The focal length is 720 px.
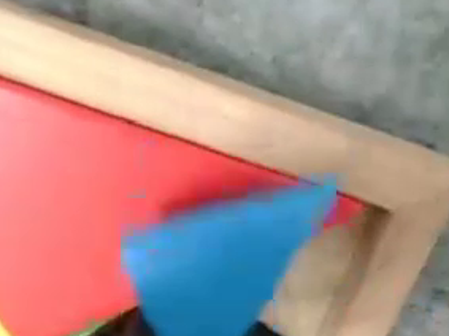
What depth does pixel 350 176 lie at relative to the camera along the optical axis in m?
0.120

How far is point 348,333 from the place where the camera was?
13.1cm

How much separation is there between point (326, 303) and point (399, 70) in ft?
0.149

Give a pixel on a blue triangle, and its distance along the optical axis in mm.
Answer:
[218, 272], 112 mm

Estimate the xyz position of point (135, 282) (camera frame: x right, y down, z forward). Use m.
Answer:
(-0.014, 0.018, 0.113)

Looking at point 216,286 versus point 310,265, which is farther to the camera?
point 310,265

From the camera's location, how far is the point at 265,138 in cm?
11.8

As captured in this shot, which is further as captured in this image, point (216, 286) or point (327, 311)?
point (327, 311)

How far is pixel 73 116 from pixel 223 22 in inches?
1.16

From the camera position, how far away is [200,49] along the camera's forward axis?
0.405 feet

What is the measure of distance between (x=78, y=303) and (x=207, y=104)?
43 mm

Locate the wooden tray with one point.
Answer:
(413,184)

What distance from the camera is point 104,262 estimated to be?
12.5 cm

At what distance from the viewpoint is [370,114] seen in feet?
0.416

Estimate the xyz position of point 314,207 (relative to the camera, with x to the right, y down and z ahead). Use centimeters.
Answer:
(1.4, 0.6, 11.1)

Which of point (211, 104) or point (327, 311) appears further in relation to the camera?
point (327, 311)

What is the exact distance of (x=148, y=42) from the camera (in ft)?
0.405

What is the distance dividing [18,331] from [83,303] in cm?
1.4

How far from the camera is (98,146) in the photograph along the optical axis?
0.118m
